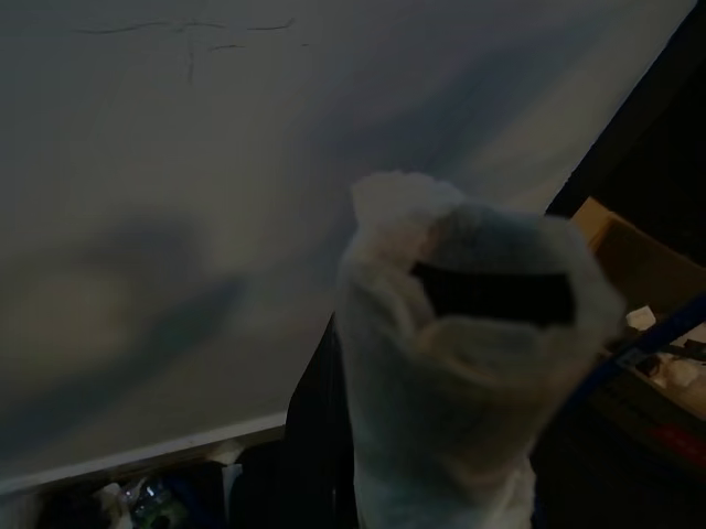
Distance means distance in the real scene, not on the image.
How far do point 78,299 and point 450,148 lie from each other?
0.271m

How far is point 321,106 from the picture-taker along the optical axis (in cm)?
24.8

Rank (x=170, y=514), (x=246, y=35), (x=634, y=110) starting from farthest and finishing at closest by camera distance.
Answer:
(x=170, y=514) > (x=634, y=110) > (x=246, y=35)

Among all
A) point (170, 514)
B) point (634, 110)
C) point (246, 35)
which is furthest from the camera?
point (170, 514)

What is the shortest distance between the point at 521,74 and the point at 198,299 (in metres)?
0.271

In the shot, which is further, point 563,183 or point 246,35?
point 563,183

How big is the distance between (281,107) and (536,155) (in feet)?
0.667

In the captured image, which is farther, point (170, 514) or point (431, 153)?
point (170, 514)

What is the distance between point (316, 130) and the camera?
0.259m

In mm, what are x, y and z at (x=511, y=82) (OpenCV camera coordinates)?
(94, -111, 280)

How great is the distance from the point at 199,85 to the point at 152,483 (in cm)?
54.1

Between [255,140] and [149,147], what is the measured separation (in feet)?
0.180

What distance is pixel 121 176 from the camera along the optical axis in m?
0.242

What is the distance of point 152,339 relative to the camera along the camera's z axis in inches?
14.20

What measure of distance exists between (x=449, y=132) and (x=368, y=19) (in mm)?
100

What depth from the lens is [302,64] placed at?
0.742 ft

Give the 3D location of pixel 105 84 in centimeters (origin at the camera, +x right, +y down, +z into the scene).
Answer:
(-11.4, -8.0, 20.2)

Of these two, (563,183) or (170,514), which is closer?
(563,183)

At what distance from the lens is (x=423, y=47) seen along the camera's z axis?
0.242m

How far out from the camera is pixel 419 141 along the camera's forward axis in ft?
0.956

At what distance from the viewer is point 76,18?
180mm

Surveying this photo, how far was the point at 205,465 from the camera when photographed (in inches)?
24.16

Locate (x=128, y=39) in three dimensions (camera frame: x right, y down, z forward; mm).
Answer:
(-98, -95, 192)
